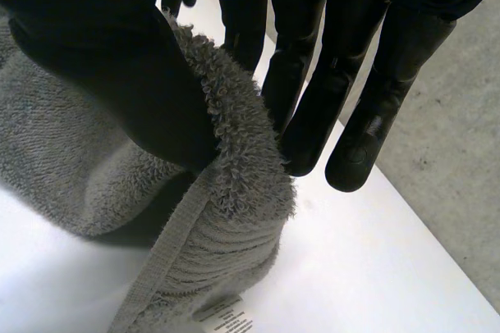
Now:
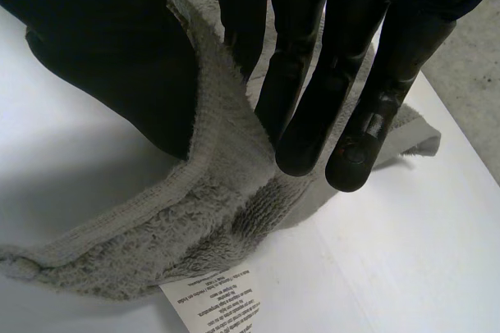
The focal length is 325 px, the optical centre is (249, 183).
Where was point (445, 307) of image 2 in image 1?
out of view
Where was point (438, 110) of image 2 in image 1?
[385, 191]
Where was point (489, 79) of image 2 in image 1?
[425, 162]
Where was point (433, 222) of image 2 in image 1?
[372, 314]
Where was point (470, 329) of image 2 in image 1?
out of view
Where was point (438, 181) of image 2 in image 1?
[381, 268]
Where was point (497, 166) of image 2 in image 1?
[447, 239]
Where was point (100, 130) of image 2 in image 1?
[28, 284]
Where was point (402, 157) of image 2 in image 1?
hidden
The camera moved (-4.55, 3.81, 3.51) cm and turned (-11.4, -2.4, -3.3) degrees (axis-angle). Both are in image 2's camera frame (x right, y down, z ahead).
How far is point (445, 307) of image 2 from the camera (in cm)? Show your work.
In image 1: out of view, so can't triangulate
Depth ≈ 26.8 cm
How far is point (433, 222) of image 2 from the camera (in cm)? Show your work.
In image 1: (372, 314)
Lens distortion: small
With the camera's turn undone = (372, 314) rotated by (11.4, 2.4, 3.3) degrees = (374, 252)
Shift in x = 374 − 433 = -59 px
Pixels from centre = 374 − 249 = 125 px
Depth = (focal length × move right − pixels from centre × move ahead) ÷ shift = (325 × (-4.55) − 125 × 3.51) ÷ (-59) = (-1478.75 − 438.75) ÷ (-59) = -1917.5 ÷ (-59) = 32.5 cm
